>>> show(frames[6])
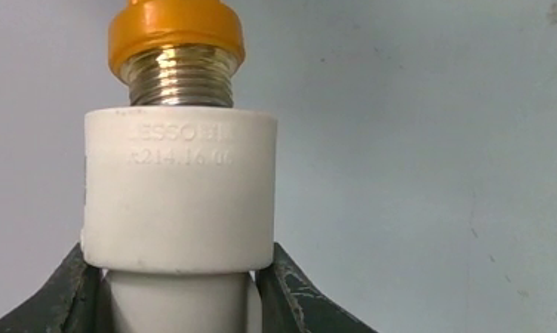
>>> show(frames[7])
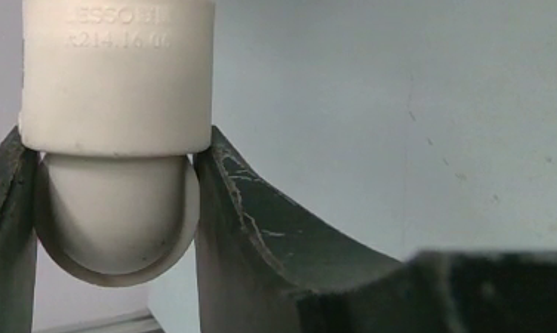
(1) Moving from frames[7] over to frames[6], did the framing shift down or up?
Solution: Up
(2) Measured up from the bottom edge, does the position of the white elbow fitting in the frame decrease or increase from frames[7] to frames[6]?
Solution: Decrease
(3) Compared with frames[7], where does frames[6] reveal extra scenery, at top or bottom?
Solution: Top
